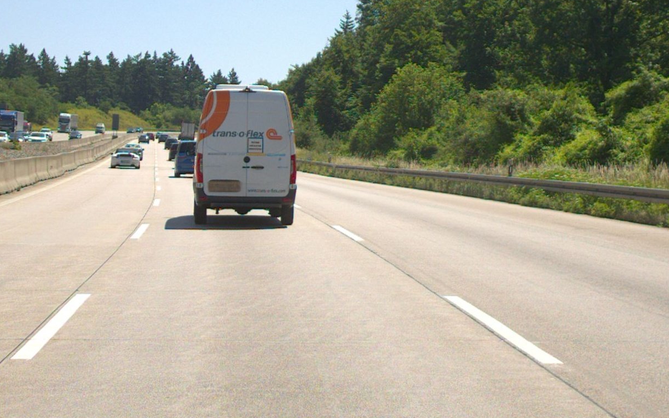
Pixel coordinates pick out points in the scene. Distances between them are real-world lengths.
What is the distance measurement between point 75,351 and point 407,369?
2.62m

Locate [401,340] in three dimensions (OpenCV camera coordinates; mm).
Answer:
(535, 1043, 15159)

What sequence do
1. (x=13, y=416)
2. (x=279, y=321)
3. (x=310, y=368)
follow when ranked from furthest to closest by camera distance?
(x=279, y=321), (x=310, y=368), (x=13, y=416)

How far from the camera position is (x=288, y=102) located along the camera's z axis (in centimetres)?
3461

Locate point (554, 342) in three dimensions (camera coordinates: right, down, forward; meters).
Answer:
(1.75, 1.06, 15.10)

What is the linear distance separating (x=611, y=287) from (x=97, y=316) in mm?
6765

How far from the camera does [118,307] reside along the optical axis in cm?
1773

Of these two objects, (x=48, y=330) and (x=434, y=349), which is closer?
(x=434, y=349)

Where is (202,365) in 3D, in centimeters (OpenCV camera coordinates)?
(-93, 109, 1330)

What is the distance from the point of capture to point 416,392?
1193cm

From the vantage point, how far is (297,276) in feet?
73.2

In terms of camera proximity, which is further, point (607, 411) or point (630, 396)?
point (630, 396)

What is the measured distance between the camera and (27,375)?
1260 cm

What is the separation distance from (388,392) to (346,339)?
3.21 m

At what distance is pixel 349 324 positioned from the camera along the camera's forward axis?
1644 centimetres

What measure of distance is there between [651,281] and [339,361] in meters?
9.36

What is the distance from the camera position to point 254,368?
13.1 m

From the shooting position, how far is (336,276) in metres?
22.3

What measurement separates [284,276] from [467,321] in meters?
5.81

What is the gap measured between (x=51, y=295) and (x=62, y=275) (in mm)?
2712

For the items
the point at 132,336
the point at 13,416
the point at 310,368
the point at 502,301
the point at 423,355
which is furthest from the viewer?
the point at 502,301

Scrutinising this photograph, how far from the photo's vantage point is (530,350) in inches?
569
